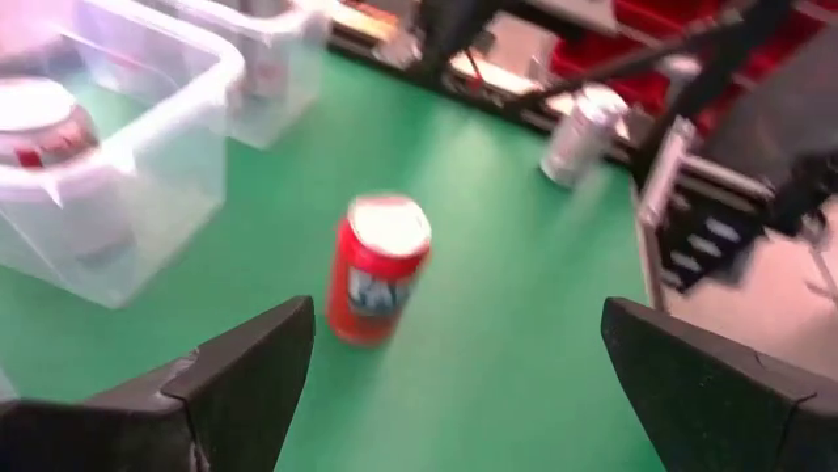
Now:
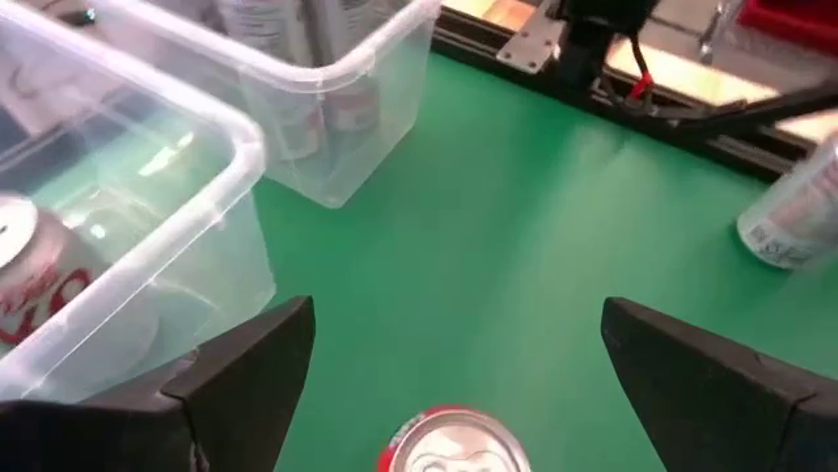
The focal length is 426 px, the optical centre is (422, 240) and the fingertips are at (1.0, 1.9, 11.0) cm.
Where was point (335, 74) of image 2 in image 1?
[276, 28]
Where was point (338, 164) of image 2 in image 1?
[261, 118]
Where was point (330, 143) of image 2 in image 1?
[251, 103]
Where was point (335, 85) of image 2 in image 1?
[277, 37]
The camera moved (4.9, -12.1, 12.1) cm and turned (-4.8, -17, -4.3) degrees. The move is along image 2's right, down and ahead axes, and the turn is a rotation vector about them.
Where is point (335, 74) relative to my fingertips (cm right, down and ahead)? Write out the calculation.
Same point in image 1: (276, 28)
Lens distortion: small
Corrected for the turn = (276, 28) rotated by (4.8, 17, 4.3) degrees = (421, -12)
Shift in x = 421 - 335 = 86 px
Pixels from centre = 421 - 422 = -1 px
Depth = (focal length * move right - pixels from centre * move ahead) / shift = (426 * 4.9 - (-1) * 12.1) / 86 = (2087.4 - (-12.1)) / 86 = 2099.5 / 86 = 24.4 cm
Right of the camera = (x - centre x) * depth / focal length = (335 - 422) * 24.4 / 426 = -5.0 cm
Down from the camera = (y - centre y) * depth / focal length = (74 - 240) * 24.4 / 426 = -9.5 cm
Offset = (right, down, depth) - fingertips = (-5.0, -9.5, 24.4) - (1.0, 1.9, 11.0) = (-6.0, -11.4, 13.4) cm
Is that point where the fingertips would close? no
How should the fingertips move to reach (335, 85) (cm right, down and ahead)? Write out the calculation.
Same point in image 1: (277, 37)
Lens distortion: small
Corrected for the turn = (277, 37) rotated by (4.8, 17, 4.3) degrees = (422, -3)
Shift in y = -3 - 85 = -88 px
Pixels from centre = -3 - 240 = -243 px
Depth = (focal length * move down - pixels from centre * move ahead) / shift = (426 * (-12.1) - (-243) * 12.1) / (-88) = (-5154.6 - (-2940.3)) / (-88) = -2214.3 / (-88) = 25.2 cm
Right of the camera = (x - centre x) * depth / focal length = (335 - 422) * 25.2 / 426 = -5.1 cm
Down from the camera = (y - centre y) * depth / focal length = (85 - 240) * 25.2 / 426 = -9.2 cm
Offset = (right, down, depth) - fingertips = (-5.1, -9.2, 25.2) - (1.0, 1.9, 11.0) = (-6.1, -11.1, 14.2) cm
Is that point where the fingertips would close? no
